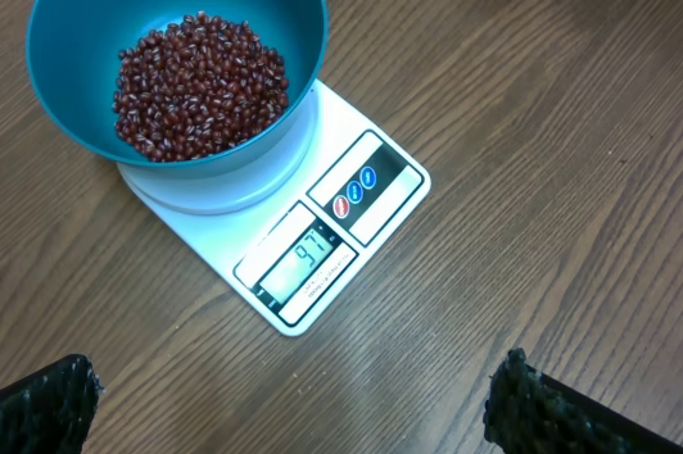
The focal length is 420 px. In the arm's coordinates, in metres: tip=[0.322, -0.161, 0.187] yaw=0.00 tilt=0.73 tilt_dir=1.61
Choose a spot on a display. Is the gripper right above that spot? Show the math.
Display: pixel (302, 258)
Spot straight below the gripper: (307, 358)
Gap right in the image ≈ -0.003 m
Gap up in the image ≈ 0.065 m
Image right, in the arm's axes = (cos(yaw), sin(yaw)) = (cos(0.00), sin(0.00)) = (1.000, 0.000)
Image up, in the arm's axes = (-sin(yaw), cos(yaw)) = (0.000, 1.000)
Move = gap right × image right + gap up × image up = -0.003 × (1.000, 0.000) + 0.065 × (0.000, 1.000) = (-0.003, 0.065) m
New position = tip + move = (0.322, -0.161) + (-0.003, 0.065) = (0.319, -0.096) m
Length of the move = √((-0.003)² + 0.065²) = 0.065 m
Lined up (within 0.02 m)? 0.065 ≥ 0.02, so no
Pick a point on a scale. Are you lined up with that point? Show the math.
Scale: pixel (288, 222)
Spot straight below the gripper: (307, 358)
Gap right in the image ≈ -0.013 m
Gap up in the image ≈ 0.089 m
Image right, in the arm's axes = (cos(yaw), sin(yaw)) = (cos(0.00), sin(0.00)) = (1.000, 0.000)
Image up, in the arm's axes = (-sin(yaw), cos(yaw)) = (0.000, 1.000)
Move = gap right × image right + gap up × image up = -0.013 × (1.000, 0.000) + 0.089 × (0.000, 1.000) = (-0.013, 0.089) m
New position = tip + move = (0.322, -0.161) + (-0.013, 0.089) = (0.309, -0.072) m
Length of the move = √((-0.013)² + 0.089²) = 0.090 m
Lined up (within 0.02 m)? 0.090 ≥ 0.02, so no
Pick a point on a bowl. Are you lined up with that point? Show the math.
Bowl: pixel (80, 31)
Spot straight below the gripper: (307, 358)
Gap right in the image ≈ -0.142 m
Gap up in the image ≈ 0.198 m
Image right, in the arm's axes = (cos(yaw), sin(yaw)) = (cos(0.00), sin(0.00)) = (1.000, 0.000)
Image up, in the arm's axes = (-sin(yaw), cos(yaw)) = (0.000, 1.000)
Move = gap right × image right + gap up × image up = -0.142 × (1.000, 0.000) + 0.198 × (0.000, 1.000) = (-0.142, 0.198) m
New position = tip + move = (0.322, -0.161) + (-0.142, 0.198) = (0.180, 0.037) m
Length of the move = √((-0.142)² + 0.198²) = 0.244 m
Lined up (within 0.02 m)? 0.244 ≥ 0.02, so no
